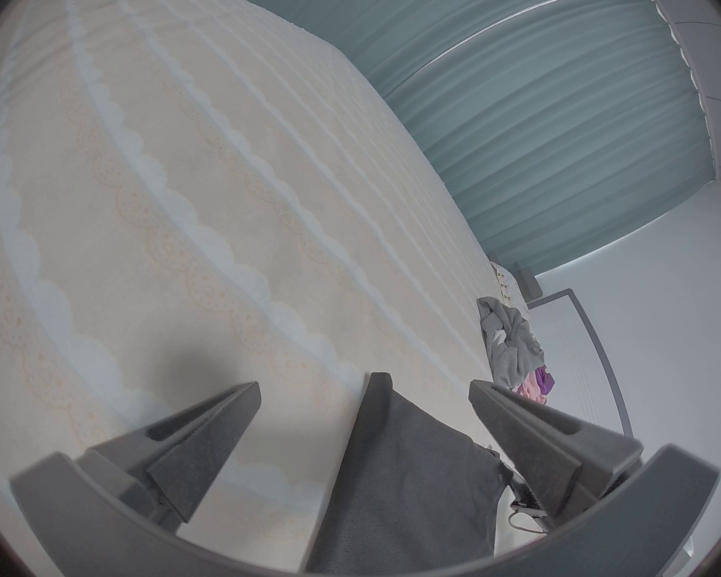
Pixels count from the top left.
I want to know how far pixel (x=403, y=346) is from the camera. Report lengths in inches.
7.9 inches
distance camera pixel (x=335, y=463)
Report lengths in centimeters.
11.0 centimeters
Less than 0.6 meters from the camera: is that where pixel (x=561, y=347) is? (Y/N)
N
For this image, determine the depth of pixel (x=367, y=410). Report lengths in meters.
0.138 meters
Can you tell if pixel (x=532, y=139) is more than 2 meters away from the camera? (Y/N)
N
